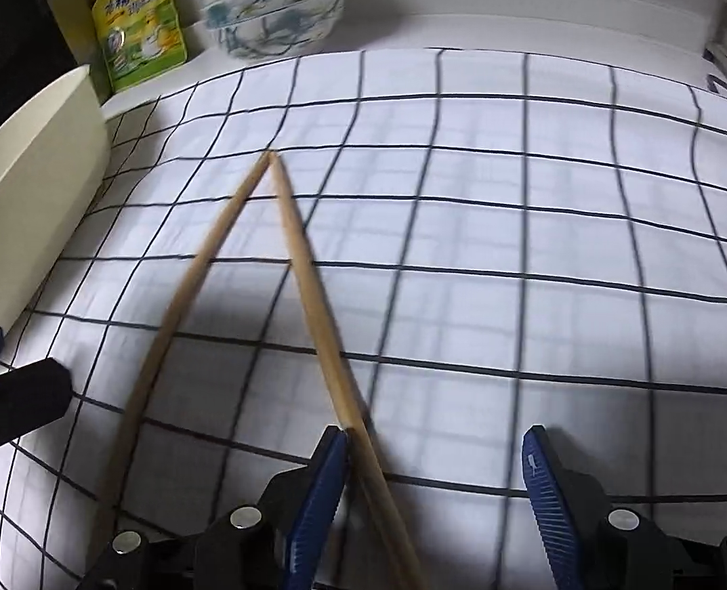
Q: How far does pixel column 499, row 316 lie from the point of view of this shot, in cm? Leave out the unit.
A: 13.9
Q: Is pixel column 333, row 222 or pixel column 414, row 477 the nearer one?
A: pixel column 414, row 477
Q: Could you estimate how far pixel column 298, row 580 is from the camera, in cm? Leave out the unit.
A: 6.6
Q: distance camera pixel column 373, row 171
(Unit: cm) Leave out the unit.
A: 19.6
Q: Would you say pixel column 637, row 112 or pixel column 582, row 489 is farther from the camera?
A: pixel column 637, row 112
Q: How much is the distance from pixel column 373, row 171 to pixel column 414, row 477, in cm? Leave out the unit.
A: 14.0
